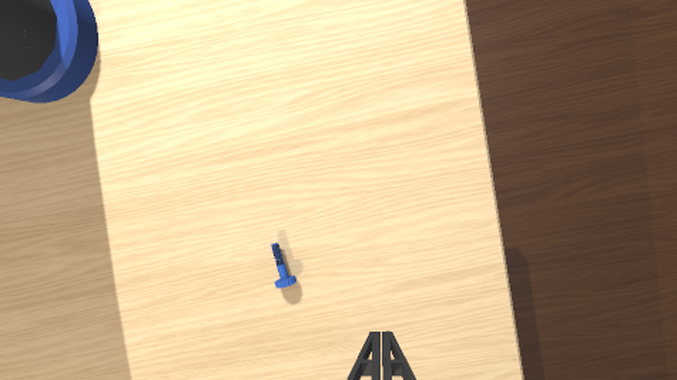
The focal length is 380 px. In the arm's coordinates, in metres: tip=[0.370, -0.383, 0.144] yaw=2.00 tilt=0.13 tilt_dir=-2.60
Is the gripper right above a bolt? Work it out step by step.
Bolt: pixel (281, 269)
Where the gripper would land: (382, 268)
Gap right in the image ≈ -0.067 m
Gap up in the image ≈ 0.002 m
Image right, in the arm's axes = (cos(yaw), sin(yaw)) = (cos(2.00), sin(2.00)) = (-0.416, 0.909)
Image up, in the arm's axes = (-sin(yaw), cos(yaw)) = (-0.909, -0.416)
Move = gap right × image right + gap up × image up = -0.067 × (-0.416, 0.909) + 0.002 × (-0.909, -0.416) = (0.026, -0.062) m
New position = tip + move = (0.370, -0.383) + (0.026, -0.062) = (0.396, -0.445) m
Length of the move = √(0.026² + (-0.062)²) = 0.067 m
Lined up (within 0.02 m)? 0.067 ≥ 0.02, so no
